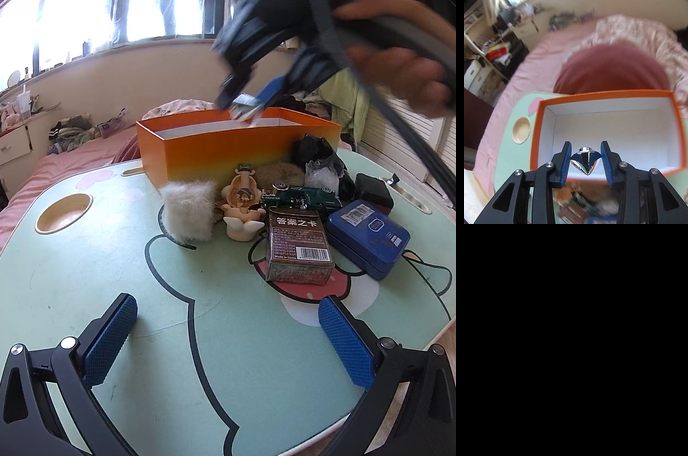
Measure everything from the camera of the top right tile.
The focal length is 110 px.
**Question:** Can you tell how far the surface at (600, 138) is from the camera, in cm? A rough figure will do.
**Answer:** ~20cm

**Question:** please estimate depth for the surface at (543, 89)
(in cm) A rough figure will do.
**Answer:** ~60cm

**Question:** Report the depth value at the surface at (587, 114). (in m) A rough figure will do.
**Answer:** ~0.23m

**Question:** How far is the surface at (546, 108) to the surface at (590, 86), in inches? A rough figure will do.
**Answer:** ~4in

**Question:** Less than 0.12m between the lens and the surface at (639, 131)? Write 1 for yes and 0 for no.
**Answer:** 0

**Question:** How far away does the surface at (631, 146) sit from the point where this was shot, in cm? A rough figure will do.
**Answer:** ~18cm

